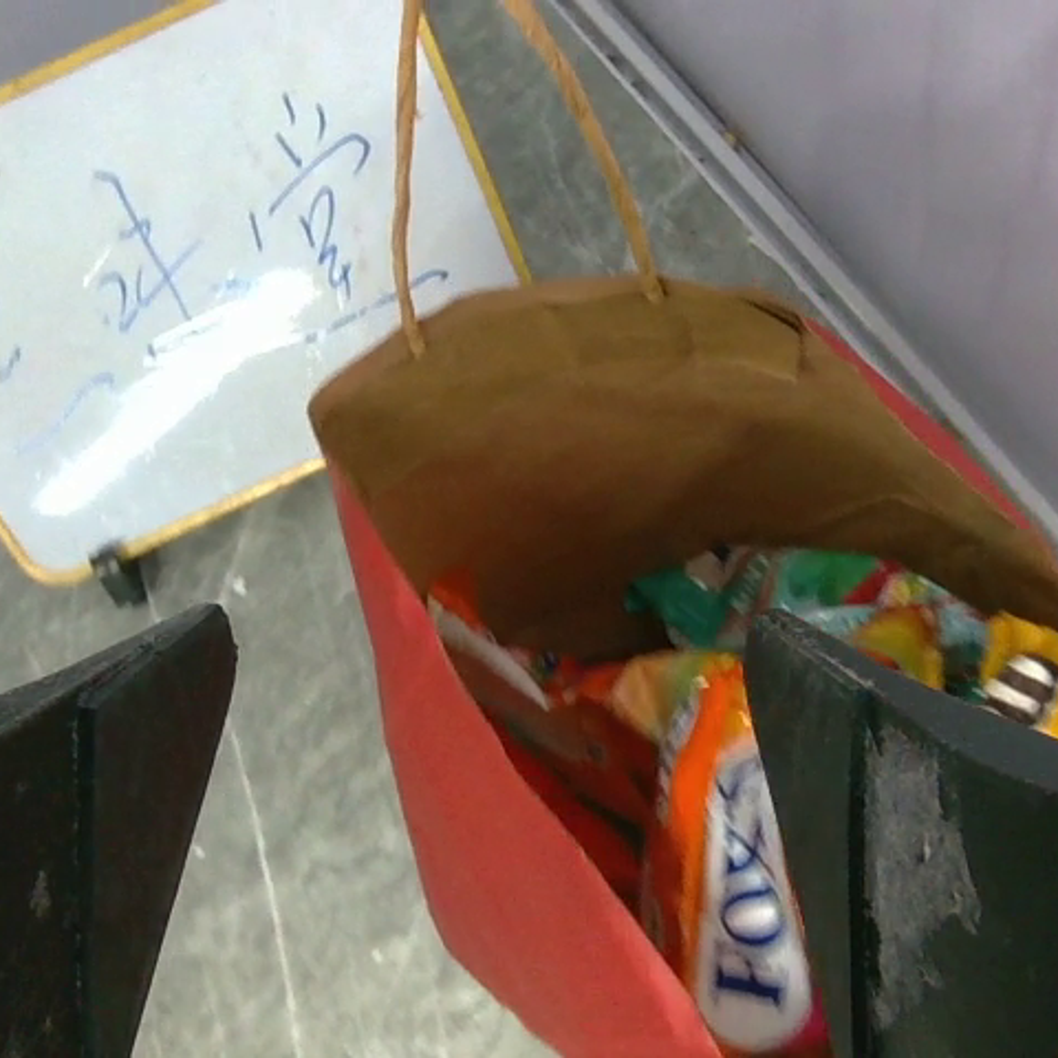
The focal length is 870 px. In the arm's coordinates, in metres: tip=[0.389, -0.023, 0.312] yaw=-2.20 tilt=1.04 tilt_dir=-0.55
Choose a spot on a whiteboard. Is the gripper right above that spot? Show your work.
Whiteboard: pixel (104, 281)
Where the gripper would land: (597, 645)
Offset right in the picture ≈ -0.223 m
Offset up in the picture ≈ 0.168 m
Picture right, in the arm's axes = (cos(yaw), sin(yaw)) = (cos(-2.20), sin(-2.20)) = (-0.589, -0.808)
Picture up, in the arm's axes = (-sin(yaw), cos(yaw)) = (0.808, -0.589)
Move = offset right · picture right + offset up · picture up = -0.223 · (-0.589, -0.808) + 0.168 · (0.808, -0.589) = (0.267, 0.081) m
New position = tip + move = (0.389, -0.023) + (0.267, 0.081) = (0.656, 0.058) m
Distance to move = √(0.267² + 0.081²) = 0.279 m
Lined up (within 0.02 m)? 0.279 ≥ 0.02, so no
